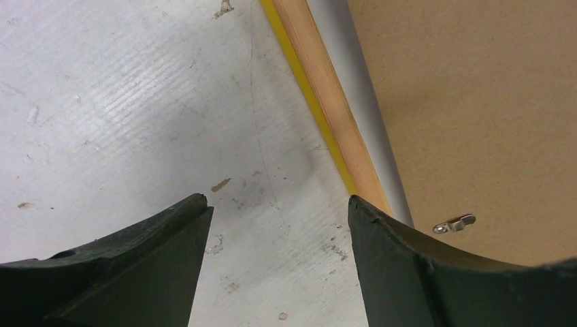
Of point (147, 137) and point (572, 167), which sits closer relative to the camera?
point (147, 137)

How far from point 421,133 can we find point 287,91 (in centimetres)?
8.6

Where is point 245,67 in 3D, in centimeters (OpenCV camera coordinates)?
(-2.1, -5.2, 15.3)

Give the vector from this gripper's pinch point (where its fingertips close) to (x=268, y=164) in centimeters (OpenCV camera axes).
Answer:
(-0.6, -1.9, 2.3)

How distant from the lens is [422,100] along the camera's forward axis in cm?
17.1

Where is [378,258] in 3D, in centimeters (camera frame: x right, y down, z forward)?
(3.0, 3.0, 9.7)

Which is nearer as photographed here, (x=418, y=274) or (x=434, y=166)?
(x=418, y=274)

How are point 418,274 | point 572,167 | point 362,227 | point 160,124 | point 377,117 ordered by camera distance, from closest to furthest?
point 418,274 < point 362,227 < point 160,124 < point 377,117 < point 572,167

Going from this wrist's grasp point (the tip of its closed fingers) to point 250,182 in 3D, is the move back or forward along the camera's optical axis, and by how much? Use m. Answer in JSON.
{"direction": "forward", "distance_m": 0.023}

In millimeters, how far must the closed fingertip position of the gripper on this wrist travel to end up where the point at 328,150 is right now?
50

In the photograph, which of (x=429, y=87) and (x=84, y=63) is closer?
(x=84, y=63)

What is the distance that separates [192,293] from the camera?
12.4 cm

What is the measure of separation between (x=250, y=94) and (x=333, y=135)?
0.051 m

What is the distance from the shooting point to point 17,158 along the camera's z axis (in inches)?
5.47

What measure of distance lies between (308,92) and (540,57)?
0.461ft

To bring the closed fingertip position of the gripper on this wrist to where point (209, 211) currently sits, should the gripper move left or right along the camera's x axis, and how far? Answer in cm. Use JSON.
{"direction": "left", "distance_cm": 3.4}

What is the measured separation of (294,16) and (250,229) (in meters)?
0.121

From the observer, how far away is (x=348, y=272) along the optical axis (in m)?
0.213

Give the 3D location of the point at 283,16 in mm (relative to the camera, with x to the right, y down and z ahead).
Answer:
(-2, -72, 140)

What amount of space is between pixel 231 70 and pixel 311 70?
0.042m

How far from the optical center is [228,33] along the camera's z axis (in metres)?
0.146

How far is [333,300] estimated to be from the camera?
21.7cm

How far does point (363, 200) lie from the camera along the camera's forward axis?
131 millimetres

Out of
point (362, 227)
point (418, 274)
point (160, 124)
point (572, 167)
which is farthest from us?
point (572, 167)

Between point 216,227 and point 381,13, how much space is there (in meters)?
0.149

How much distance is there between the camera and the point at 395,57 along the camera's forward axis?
160 millimetres

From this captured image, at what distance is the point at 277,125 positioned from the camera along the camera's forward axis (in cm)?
16.7
